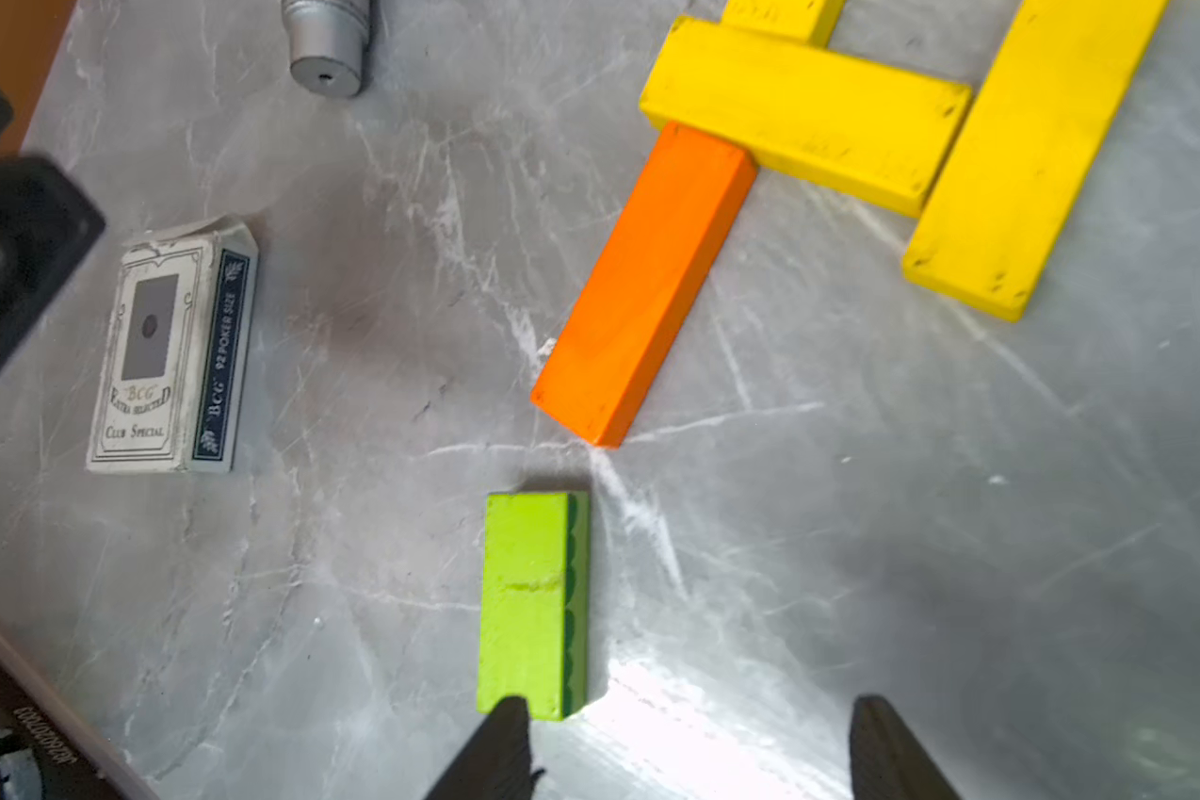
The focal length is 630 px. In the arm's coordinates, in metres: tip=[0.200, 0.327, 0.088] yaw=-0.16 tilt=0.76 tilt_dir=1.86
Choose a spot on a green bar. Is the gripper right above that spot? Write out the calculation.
Green bar: pixel (527, 603)
Where the gripper would land: (808, 641)
Error right in the image ≈ -0.078 m
Error up in the image ≈ 0.007 m
Image right, in the arm's axes = (cos(yaw), sin(yaw)) = (cos(-0.16), sin(-0.16)) = (0.987, -0.159)
Image up, in the arm's axes = (-sin(yaw), cos(yaw)) = (0.159, 0.987)
Move = error right * image right + error up * image up = -0.078 * (0.987, -0.159) + 0.007 * (0.159, 0.987) = (-0.076, 0.019) m
New position = tip + move = (0.200, 0.327) + (-0.076, 0.019) = (0.124, 0.346) m
Length of the move = sqrt((-0.076)^2 + 0.019^2) = 0.078 m
Lined up (within 0.02 m)? 0.078 >= 0.02, so no
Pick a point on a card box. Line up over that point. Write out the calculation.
Card box: pixel (170, 351)
Where the gripper would land: (808, 641)
Error right in the image ≈ -0.252 m
Error up in the image ≈ 0.089 m
Image right, in the arm's axes = (cos(yaw), sin(yaw)) = (cos(-0.16), sin(-0.16)) = (0.987, -0.159)
Image up, in the arm's axes = (-sin(yaw), cos(yaw)) = (0.159, 0.987)
Move = error right * image right + error up * image up = -0.252 * (0.987, -0.159) + 0.089 * (0.159, 0.987) = (-0.235, 0.128) m
New position = tip + move = (0.200, 0.327) + (-0.235, 0.128) = (-0.035, 0.455) m
Length of the move = sqrt((-0.235)^2 + 0.128^2) = 0.268 m
Already lined up (within 0.02 m)? 0.268 >= 0.02, so no
